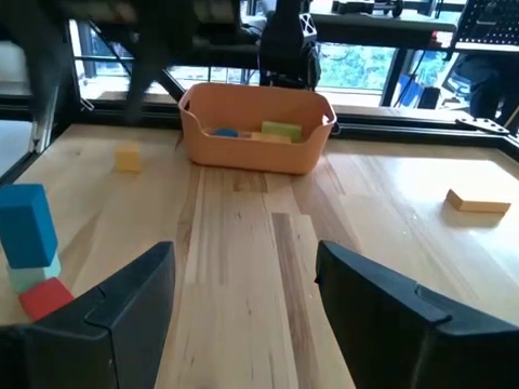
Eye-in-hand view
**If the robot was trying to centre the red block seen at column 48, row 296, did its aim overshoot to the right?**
Yes.

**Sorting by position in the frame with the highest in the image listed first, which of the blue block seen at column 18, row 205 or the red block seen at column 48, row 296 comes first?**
The blue block.

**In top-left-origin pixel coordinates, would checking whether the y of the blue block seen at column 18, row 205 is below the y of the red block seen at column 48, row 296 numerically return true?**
Yes.

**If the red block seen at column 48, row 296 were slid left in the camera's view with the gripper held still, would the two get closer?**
No.

